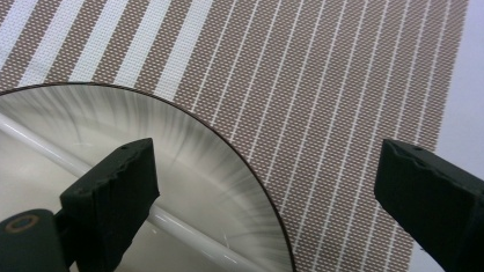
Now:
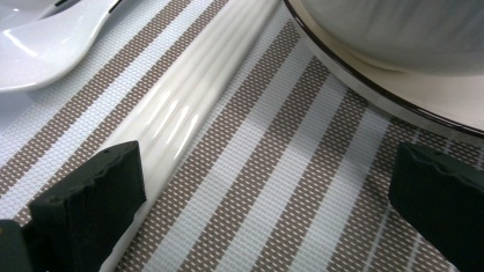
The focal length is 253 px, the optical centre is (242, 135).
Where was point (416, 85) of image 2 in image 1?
out of view
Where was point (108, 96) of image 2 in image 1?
out of view
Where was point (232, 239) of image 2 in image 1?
out of view
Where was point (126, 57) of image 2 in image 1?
out of view
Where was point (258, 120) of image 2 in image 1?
out of view
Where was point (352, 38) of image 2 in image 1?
out of view
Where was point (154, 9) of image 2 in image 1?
out of view
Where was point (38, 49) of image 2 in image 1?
out of view
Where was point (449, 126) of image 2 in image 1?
out of view
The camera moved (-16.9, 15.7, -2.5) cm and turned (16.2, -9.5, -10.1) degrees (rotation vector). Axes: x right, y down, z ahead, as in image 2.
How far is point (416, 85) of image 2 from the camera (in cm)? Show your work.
Same point in image 1: out of view, so can't triangulate
Depth by eye: about 11.1 cm
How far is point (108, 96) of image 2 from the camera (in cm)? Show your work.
Same point in image 1: out of view, so can't triangulate
Depth by eye: about 12.2 cm
